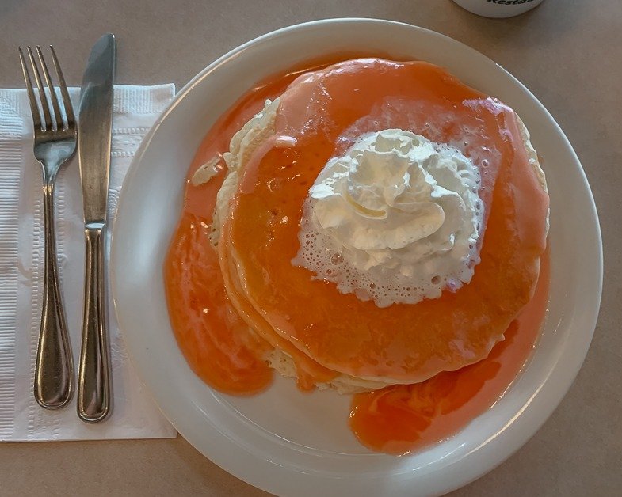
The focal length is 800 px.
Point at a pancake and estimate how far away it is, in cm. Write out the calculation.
Location: (240, 267)
Endpoints: (214, 241), (544, 239)
Size in the image = sqrt((544 - 214)**2 + (241 - 239)**2) = 330 px
Real size ~ 16.8 cm
Distance from the camera = focal length * real size / size in the image = 800 * 16.8 / 330 = 40.7 cm
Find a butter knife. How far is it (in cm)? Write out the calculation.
Location: (97, 229)
Endpoints: (93, 419), (103, 36)
Size in the image = sqrt((103 - 93)**2 + (419 - 36)**2) = 383 px
Real size ~ 21.1 cm
Distance from the camera = focal length * real size / size in the image = 800 * 21.1 / 383 = 44.1 cm
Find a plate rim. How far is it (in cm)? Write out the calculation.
Location: (542, 413)
Endpoints: (146, 136), (570, 385)
Size in the image = sqrt((570 - 146)**2 + (385 - 136)**2) = 492 px
Real size ~ 25.6 cm
Distance from the camera = focal length * real size / size in the image = 800 * 25.6 / 492 = 41.6 cm
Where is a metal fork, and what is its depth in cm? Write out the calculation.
Location: (51, 162)
Endpoints: (51, 45), (54, 406)
Size in the image = sqrt((54 - 51)**2 + (406 - 45)**2) = 361 px
Real size ~ 19.5 cm
Distance from the camera = focal length * real size / size in the image = 800 * 19.5 / 361 = 43.2 cm
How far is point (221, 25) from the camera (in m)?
0.479
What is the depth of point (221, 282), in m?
0.424
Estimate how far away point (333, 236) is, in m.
0.386
